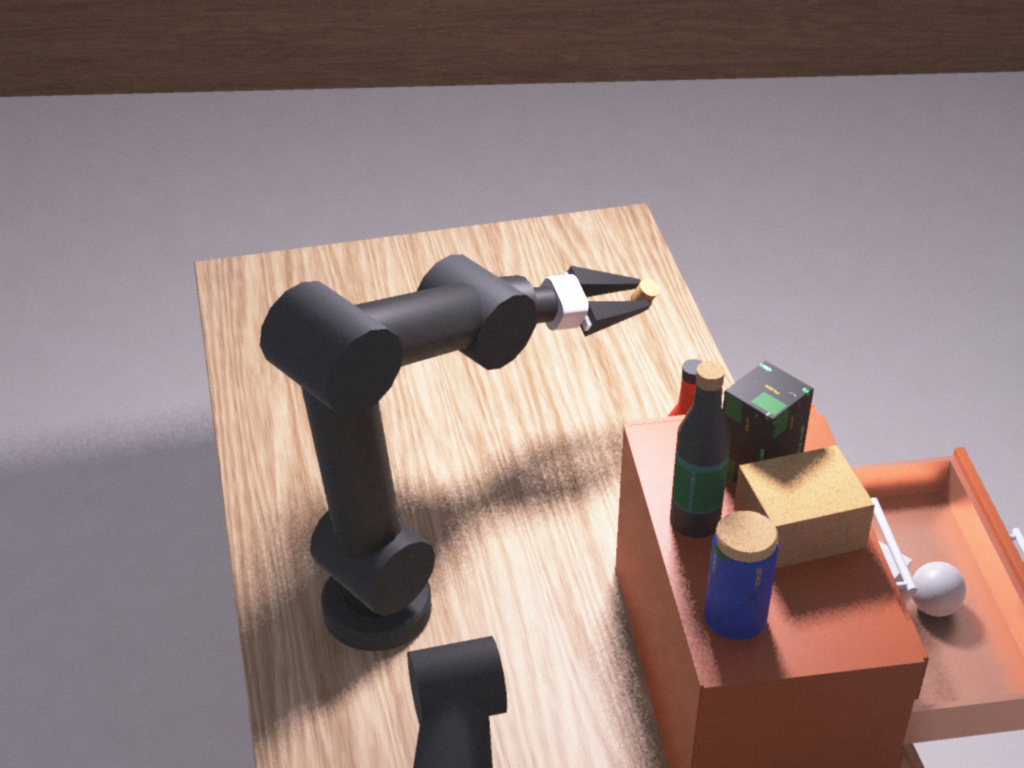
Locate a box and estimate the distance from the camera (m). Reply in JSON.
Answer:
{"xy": [808, 503], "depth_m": 1.820}

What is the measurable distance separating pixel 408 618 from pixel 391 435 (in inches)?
15.17

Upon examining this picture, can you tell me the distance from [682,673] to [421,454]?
0.675m

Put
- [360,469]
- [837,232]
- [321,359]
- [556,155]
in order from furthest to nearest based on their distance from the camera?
[556,155], [837,232], [360,469], [321,359]

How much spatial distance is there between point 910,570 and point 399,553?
64.8 cm

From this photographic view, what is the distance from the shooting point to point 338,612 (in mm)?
2086

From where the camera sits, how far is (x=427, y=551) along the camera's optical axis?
6.692ft

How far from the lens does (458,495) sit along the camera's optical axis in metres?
2.295

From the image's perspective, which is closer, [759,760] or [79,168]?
[759,760]

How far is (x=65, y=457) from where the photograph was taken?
11.519ft

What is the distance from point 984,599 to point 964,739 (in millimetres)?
1029

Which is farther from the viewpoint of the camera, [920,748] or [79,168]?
[79,168]

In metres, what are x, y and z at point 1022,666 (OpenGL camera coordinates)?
(0.612, -0.339, -1.943)

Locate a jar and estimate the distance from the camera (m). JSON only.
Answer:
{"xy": [741, 575], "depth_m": 1.688}

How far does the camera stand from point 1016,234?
412.3 cm

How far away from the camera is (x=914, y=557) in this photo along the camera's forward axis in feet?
6.812

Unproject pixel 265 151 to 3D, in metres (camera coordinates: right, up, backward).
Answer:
(-0.671, 0.633, -4.415)

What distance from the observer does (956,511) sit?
83.61 inches

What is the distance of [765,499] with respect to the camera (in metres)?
1.824
